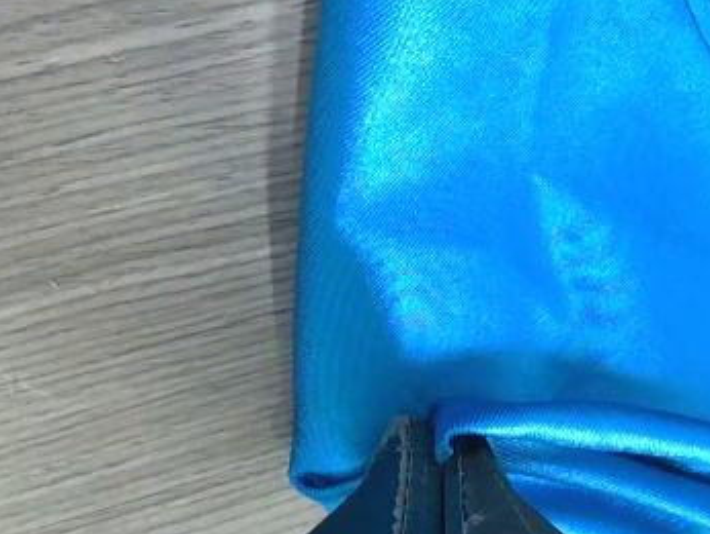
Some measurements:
how far away is the surface at (507,214) from the camera in this shot
[cm] Roughly is fine.
Answer: 15 centimeters
What's the z-distance of the surface at (610,348) from the camera? [cm] Roughly is fine.
Answer: 16 centimeters
Please tell me the depth of the surface at (639,276) as seen from the camera. [cm] Roughly is fine.
Answer: 16 centimeters
Give me the depth of the surface at (109,339). [cm] Roughly is fine.
Answer: 14 centimeters
